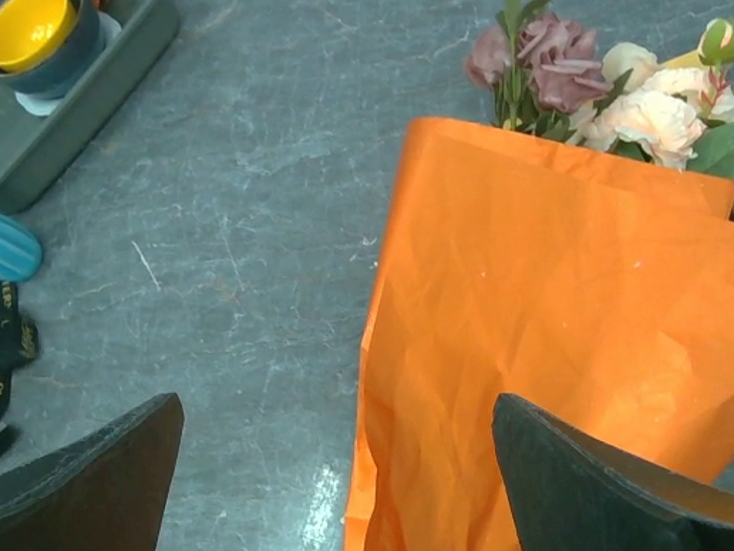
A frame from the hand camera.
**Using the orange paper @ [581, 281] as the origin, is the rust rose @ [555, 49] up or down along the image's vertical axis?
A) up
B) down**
A

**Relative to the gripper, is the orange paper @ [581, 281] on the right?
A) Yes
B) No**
A

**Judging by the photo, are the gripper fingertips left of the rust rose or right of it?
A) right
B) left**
B

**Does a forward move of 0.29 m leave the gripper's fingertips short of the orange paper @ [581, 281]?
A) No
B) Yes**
A

